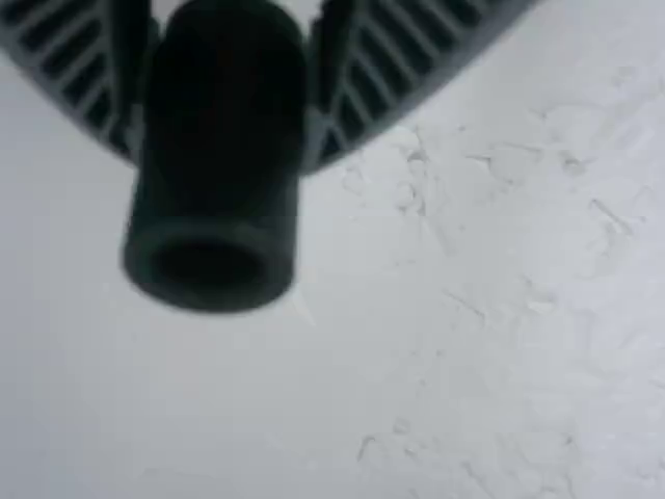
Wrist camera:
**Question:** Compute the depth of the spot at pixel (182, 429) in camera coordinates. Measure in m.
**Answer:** 0.248 m

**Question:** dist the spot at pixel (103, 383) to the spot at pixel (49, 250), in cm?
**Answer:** 7.6 cm

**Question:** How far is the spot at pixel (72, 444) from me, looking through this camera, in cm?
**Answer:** 25.4 cm

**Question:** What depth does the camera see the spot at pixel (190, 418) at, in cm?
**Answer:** 24.7 cm

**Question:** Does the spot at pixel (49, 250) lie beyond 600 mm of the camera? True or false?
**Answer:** false

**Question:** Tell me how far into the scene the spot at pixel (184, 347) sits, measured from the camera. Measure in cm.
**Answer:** 24.7 cm

